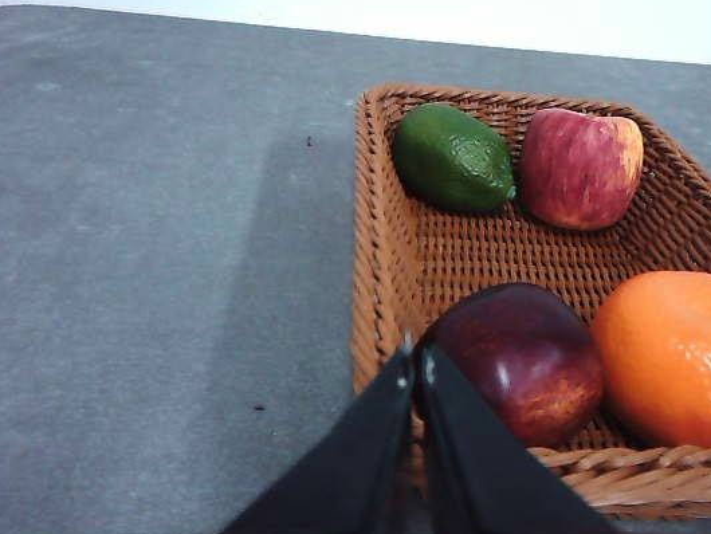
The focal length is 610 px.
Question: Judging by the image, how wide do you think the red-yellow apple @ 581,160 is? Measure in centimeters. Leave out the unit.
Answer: 6.7

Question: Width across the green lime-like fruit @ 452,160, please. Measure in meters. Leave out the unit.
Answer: 0.057

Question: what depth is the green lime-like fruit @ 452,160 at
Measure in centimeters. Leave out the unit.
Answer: 34.8

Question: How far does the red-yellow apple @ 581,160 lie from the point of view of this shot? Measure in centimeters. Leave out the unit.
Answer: 33.5

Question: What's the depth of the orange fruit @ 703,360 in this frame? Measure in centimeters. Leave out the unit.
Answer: 21.1

